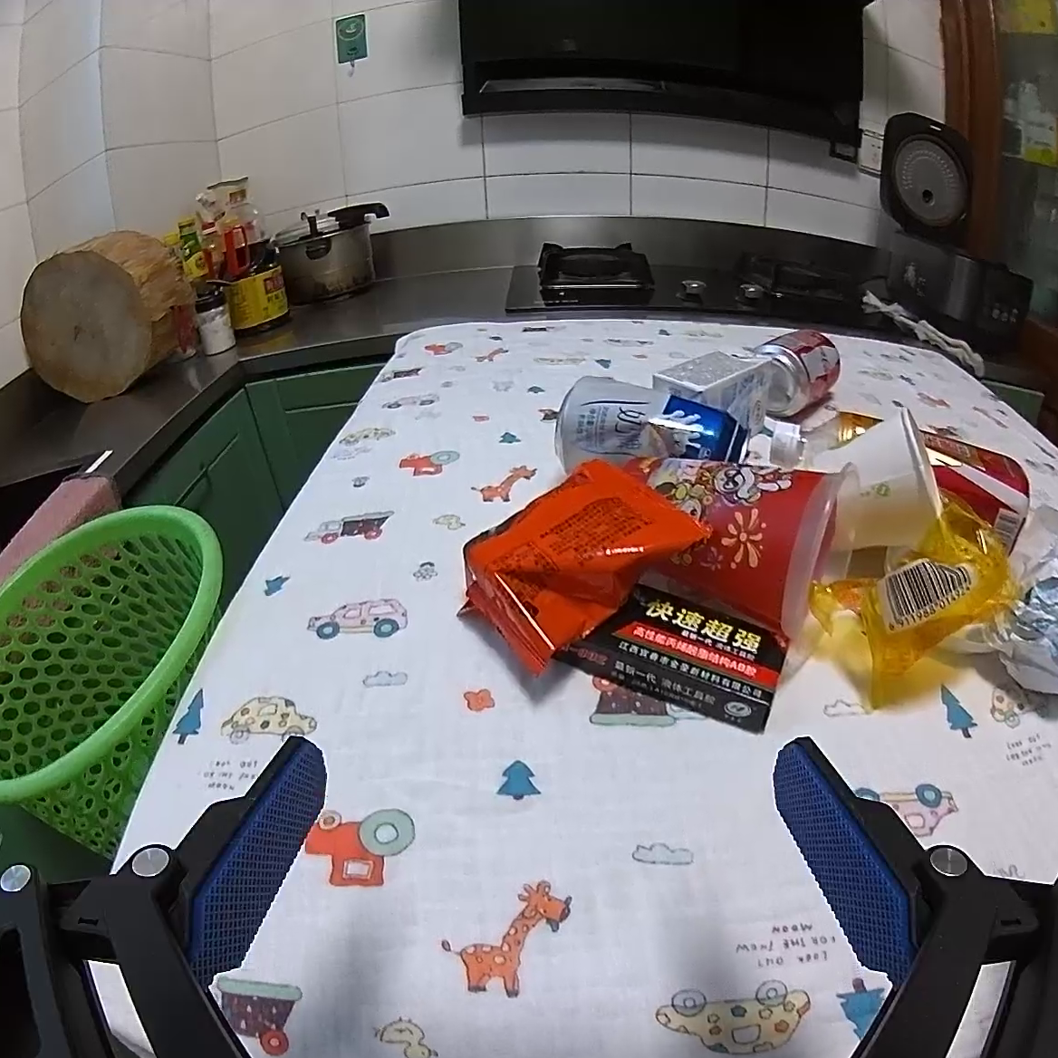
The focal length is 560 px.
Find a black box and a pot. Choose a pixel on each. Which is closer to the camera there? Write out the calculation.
Black box: pixel (682, 657), depth ≈ 23.2 cm
Pot: pixel (329, 258), depth ≈ 91.4 cm
Comparison: 23.2 < 91.4
Closer: black box
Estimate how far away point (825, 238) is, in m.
1.065
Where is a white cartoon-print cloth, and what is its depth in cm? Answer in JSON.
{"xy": [456, 815], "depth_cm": 20.1}
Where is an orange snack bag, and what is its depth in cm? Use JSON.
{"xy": [573, 562], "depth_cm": 23.2}
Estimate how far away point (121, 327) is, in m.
0.633
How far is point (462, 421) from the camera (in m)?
0.456
